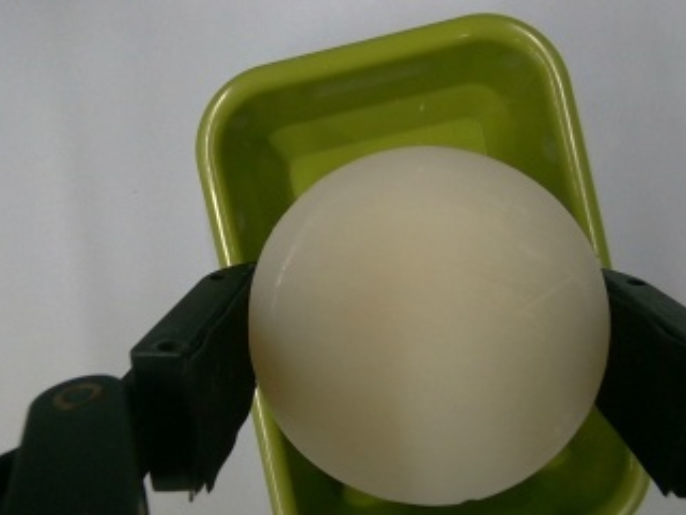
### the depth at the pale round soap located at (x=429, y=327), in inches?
About 2.9 in.

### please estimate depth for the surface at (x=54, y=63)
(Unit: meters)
About 0.162 m.

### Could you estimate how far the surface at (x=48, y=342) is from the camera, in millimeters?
About 161 mm.

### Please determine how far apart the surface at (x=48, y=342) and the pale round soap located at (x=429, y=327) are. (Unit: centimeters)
About 14.3 cm.

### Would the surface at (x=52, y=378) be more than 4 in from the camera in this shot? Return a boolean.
True

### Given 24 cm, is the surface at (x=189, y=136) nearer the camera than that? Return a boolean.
True

